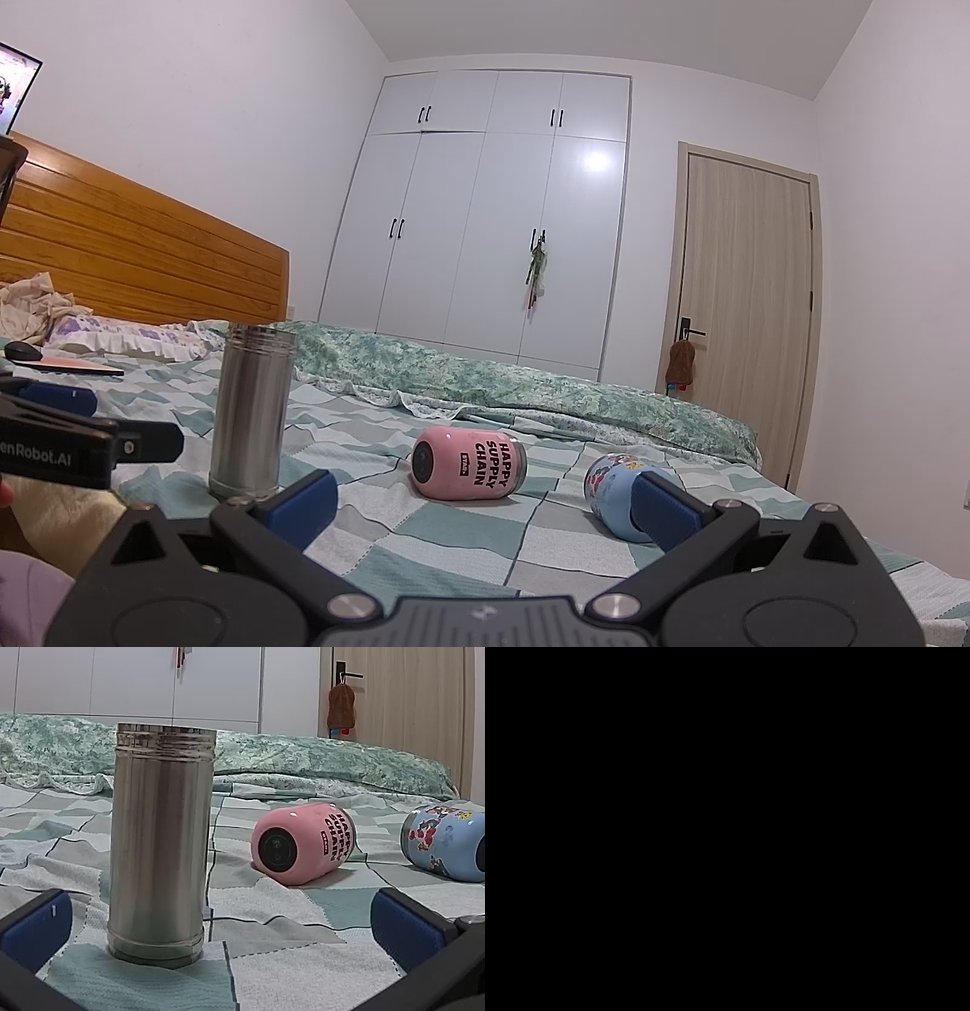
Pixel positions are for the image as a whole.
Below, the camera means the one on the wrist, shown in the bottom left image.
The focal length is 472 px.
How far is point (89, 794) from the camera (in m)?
1.001
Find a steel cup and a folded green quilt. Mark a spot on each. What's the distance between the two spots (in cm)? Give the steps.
Steel cup: at (160, 842), depth ≈ 26.2 cm
Folded green quilt: at (288, 754), depth ≈ 118.7 cm
Offset across the image ≈ 22.2 cm
Depth offset = 118.7 - 26.2 = 92.5 cm
Distance = sqrt(offset across the image^2 + depth offset^2) = sqrt(22.2^2 + 92.5^2) = 95.1 cm
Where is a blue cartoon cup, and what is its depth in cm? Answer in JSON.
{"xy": [455, 842], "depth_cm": 46.5}
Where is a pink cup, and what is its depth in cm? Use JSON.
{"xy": [302, 842], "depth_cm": 44.8}
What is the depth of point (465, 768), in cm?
240.3
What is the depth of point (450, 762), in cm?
239.7
